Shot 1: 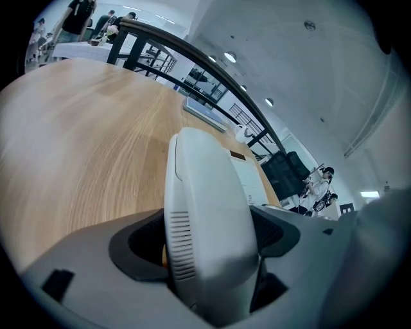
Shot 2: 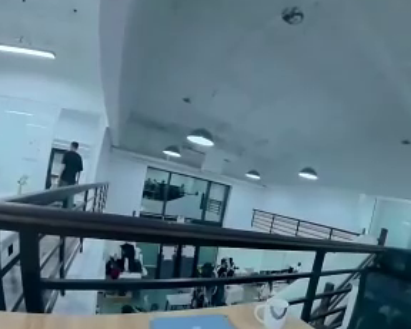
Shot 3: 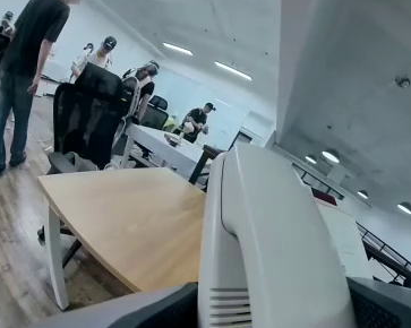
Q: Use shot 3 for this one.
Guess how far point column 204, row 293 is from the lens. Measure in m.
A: 0.07 metres.
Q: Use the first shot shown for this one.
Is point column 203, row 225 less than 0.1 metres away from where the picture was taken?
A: yes
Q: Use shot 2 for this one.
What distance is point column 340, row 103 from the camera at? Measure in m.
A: Around 3.47 metres.
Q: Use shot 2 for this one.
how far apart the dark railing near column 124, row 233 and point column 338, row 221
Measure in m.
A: Straight line: 5.78 metres.
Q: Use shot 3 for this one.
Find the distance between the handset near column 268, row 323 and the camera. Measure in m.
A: About 0.04 metres from the camera.
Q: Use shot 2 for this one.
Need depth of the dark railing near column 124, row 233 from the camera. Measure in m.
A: The camera is 0.74 metres from the dark railing near column 124, row 233.
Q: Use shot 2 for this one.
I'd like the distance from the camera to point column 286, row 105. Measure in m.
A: Roughly 4.16 metres from the viewpoint.
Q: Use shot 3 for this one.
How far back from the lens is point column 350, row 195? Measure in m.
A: It's about 5.11 metres away.
